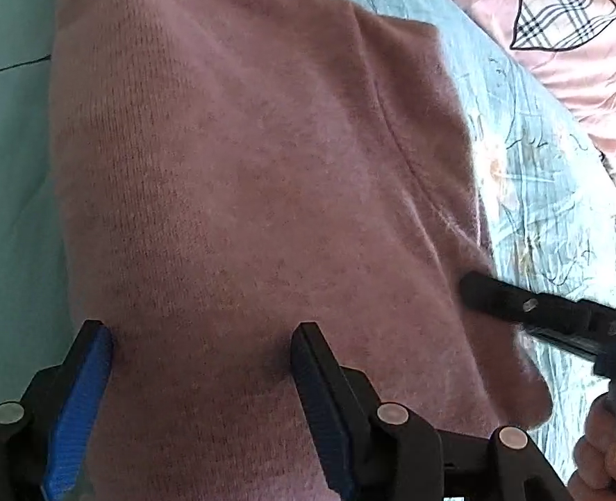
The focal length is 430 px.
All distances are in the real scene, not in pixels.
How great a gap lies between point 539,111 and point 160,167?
0.55 m

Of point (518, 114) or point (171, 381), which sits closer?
point (171, 381)

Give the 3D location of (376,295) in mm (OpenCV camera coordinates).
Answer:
(28, 18, 175)

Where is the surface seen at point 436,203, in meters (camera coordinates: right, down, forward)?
(0.072, -0.025, 0.230)

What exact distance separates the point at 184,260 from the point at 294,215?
5.1 cm

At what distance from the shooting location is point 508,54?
1.597ft

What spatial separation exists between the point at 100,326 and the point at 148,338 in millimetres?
16

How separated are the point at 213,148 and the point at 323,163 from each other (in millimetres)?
56

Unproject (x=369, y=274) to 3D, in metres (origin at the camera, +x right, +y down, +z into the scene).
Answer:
(0.026, 0.010, 0.177)

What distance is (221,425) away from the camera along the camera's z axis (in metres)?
0.12

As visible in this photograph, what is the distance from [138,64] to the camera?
0.14 m

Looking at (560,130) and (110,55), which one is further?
(560,130)

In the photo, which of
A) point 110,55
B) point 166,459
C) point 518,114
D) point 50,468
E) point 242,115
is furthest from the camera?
point 518,114

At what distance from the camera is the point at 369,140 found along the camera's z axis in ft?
0.71

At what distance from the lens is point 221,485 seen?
0.12 metres

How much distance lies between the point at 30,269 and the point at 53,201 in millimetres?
32

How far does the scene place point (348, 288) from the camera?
166 mm

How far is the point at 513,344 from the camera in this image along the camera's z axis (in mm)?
234

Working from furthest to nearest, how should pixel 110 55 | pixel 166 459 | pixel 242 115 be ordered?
1. pixel 242 115
2. pixel 110 55
3. pixel 166 459

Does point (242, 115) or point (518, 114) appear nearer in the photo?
point (242, 115)

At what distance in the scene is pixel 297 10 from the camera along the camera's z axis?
0.708 feet

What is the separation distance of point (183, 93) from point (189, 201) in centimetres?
4.5

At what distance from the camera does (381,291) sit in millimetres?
178
